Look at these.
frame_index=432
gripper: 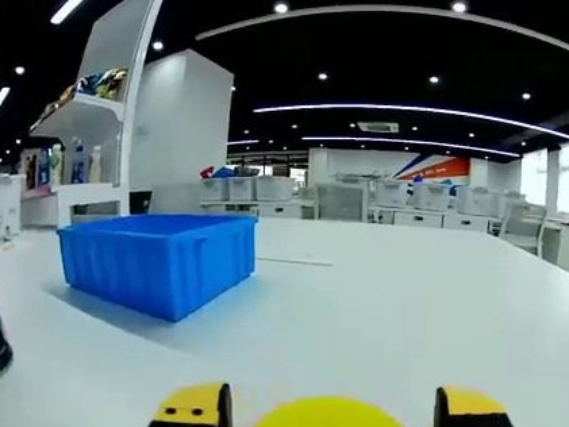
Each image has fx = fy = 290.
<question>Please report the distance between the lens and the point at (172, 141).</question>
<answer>~2861mm</answer>
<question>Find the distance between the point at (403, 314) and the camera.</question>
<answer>~236mm</answer>
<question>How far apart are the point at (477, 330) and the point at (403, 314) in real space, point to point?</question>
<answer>~73mm</answer>
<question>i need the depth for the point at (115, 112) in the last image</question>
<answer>~1087mm</answer>
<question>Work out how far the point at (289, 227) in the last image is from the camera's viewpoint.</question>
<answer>~844mm</answer>
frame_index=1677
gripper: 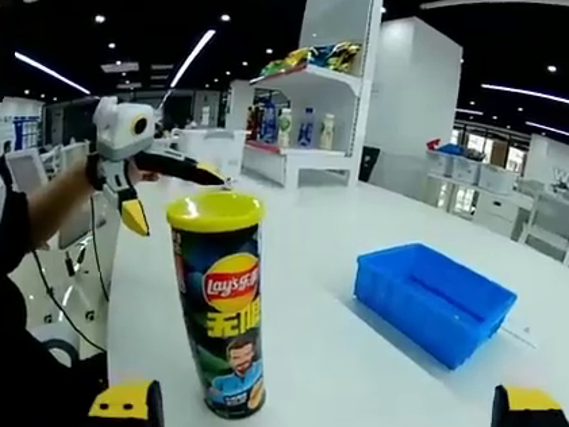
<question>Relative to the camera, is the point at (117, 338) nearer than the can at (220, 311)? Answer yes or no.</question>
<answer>no</answer>
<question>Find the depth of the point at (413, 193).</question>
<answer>~2843mm</answer>
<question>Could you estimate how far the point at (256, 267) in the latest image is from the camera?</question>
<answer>~199mm</answer>
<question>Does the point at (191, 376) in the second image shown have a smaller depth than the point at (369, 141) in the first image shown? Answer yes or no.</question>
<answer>yes</answer>
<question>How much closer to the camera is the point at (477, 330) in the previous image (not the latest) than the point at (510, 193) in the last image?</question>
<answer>1859mm</answer>
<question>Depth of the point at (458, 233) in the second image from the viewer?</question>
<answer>~825mm</answer>
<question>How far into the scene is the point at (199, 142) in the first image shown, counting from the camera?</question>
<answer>~3289mm</answer>
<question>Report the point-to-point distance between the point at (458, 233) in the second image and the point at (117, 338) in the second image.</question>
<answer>~969mm</answer>
